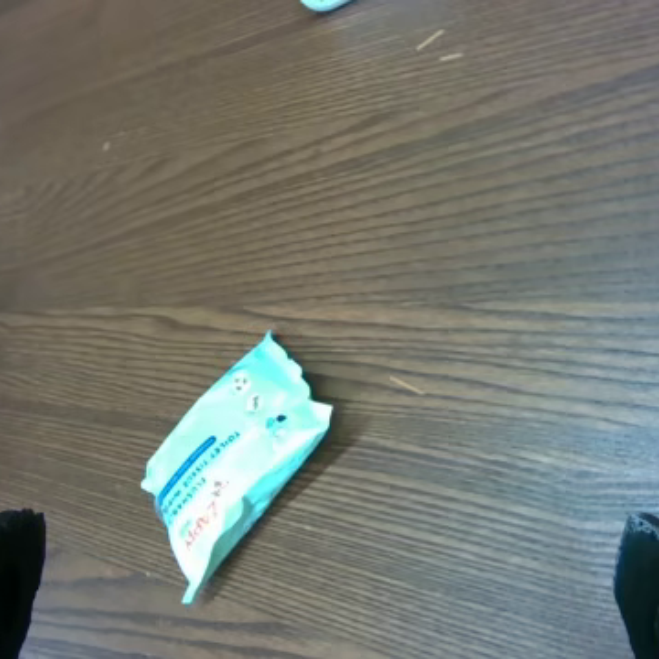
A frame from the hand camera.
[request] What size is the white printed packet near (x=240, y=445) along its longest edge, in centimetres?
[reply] That's around 10.9 centimetres.
